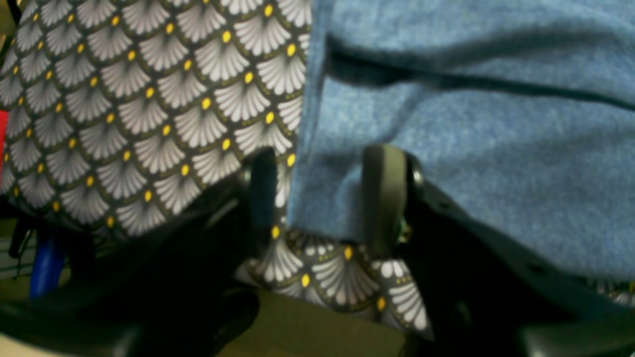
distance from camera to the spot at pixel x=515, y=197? ~0.129 metres
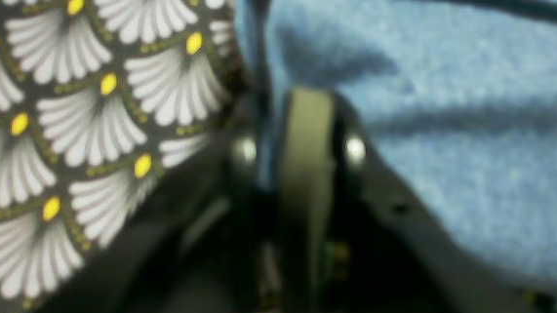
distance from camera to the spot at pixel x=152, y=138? ~0.157 metres
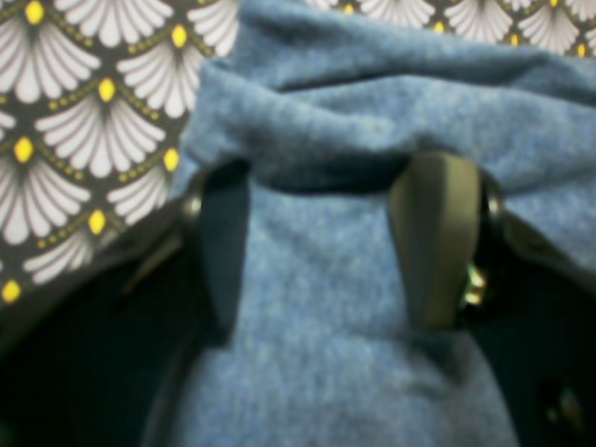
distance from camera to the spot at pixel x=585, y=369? ~0.063 metres
